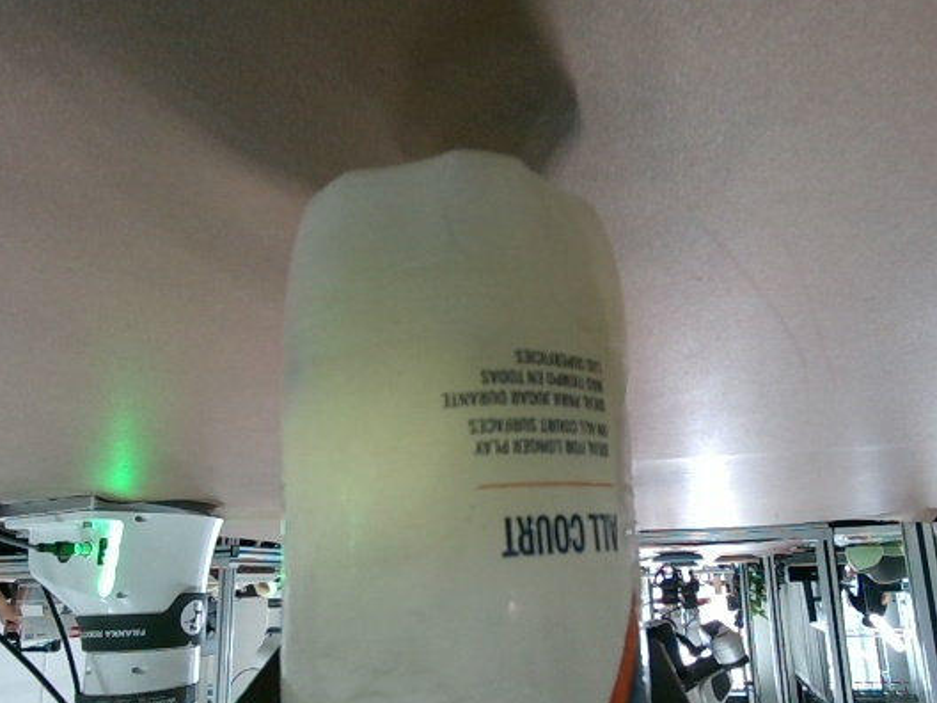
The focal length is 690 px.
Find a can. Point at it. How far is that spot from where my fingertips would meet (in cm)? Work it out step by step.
Where the fingertips would meet: pixel (473, 688), depth ≈ 16.4 cm
Can: pixel (458, 510), depth ≈ 10.8 cm
Forward = object depth - fingertip depth = 10.8 - 16.4 = -5.6 cm
Right of the fingertips ≈ 0.1 cm
Down from the fingertips ≈ -4.9 cm
Straight-line distance = √(forward² + right² + down²) = √((-5.6)² + 0.1² + (-4.9)²) = 7.4 cm
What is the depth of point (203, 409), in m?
0.366
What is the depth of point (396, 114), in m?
0.143
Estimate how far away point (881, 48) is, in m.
0.129
